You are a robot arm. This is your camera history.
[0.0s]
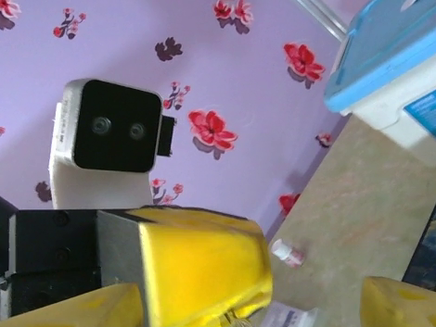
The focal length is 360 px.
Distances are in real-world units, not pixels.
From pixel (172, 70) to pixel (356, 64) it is 43.4 cm.
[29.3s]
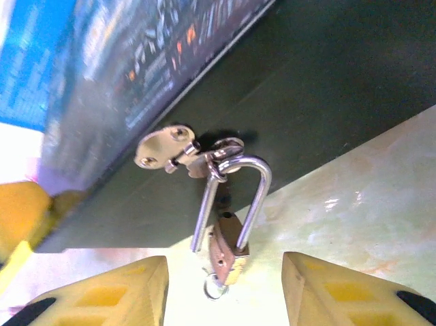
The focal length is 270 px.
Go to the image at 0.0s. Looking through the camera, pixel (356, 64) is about 42.7 cm away.
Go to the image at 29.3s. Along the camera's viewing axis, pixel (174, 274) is 18.3 cm out.
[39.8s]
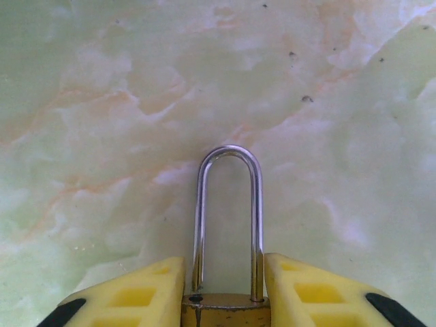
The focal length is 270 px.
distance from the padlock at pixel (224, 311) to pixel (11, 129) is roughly 9.9 cm
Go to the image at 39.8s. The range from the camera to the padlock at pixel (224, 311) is 7.7 cm.
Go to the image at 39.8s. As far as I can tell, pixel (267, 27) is 10.7 cm from the camera.
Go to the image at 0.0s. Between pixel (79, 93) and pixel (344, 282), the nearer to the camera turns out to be pixel (79, 93).
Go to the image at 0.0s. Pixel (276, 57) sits 82.2 cm from the camera.
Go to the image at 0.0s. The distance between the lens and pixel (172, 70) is 76.4 cm.
